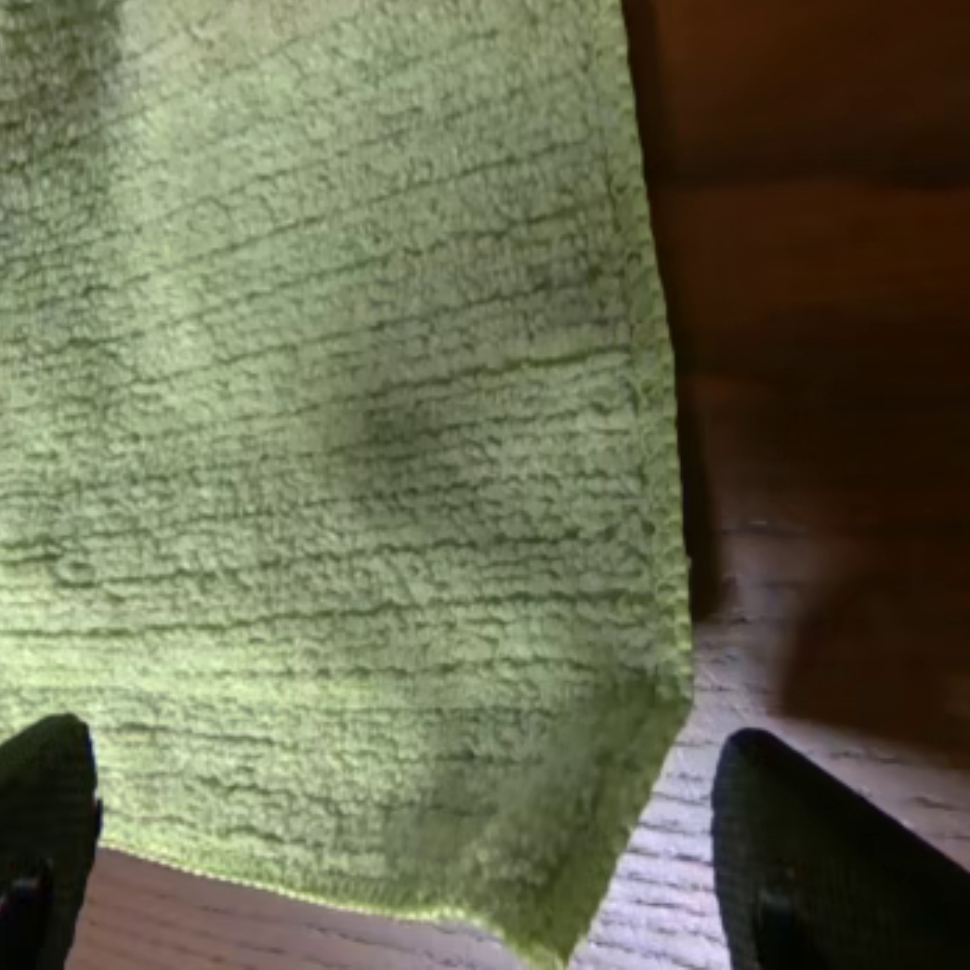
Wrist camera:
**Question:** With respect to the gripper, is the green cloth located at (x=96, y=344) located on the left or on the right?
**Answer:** left

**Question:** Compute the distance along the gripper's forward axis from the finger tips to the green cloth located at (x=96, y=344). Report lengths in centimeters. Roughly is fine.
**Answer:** 5 cm

